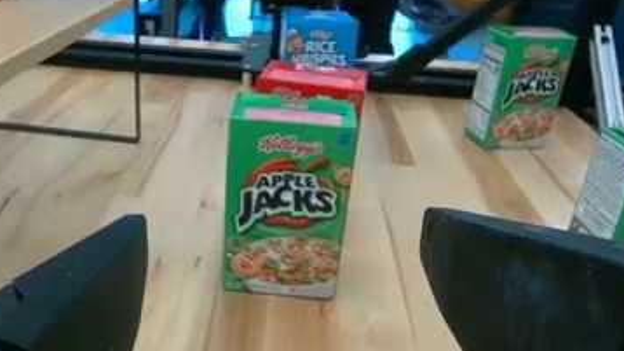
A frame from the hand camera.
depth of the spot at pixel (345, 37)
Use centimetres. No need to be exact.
Somewhere near 57cm.
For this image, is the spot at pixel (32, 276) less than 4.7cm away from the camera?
no
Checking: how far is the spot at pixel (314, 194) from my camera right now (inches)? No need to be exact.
Depth: 13in.
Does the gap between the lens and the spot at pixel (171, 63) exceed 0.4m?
yes
